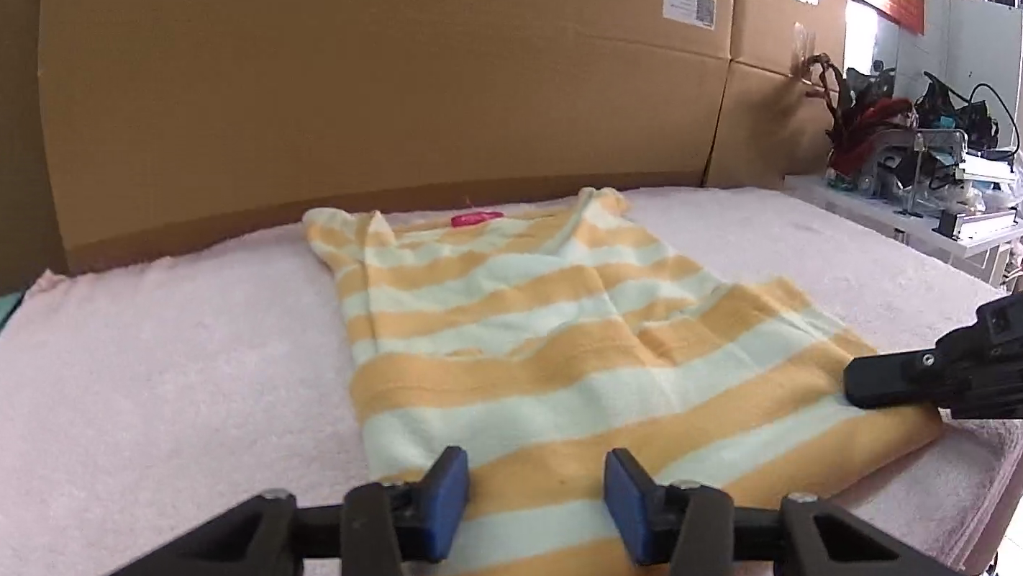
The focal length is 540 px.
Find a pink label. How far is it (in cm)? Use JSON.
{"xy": [474, 217], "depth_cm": 39.0}
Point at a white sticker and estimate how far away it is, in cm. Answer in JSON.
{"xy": [690, 6], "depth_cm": 45.9}
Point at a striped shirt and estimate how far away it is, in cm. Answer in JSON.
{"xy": [542, 341], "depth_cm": 21.5}
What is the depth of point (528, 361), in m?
0.205
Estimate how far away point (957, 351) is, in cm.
16.0
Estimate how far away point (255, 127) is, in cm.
33.5
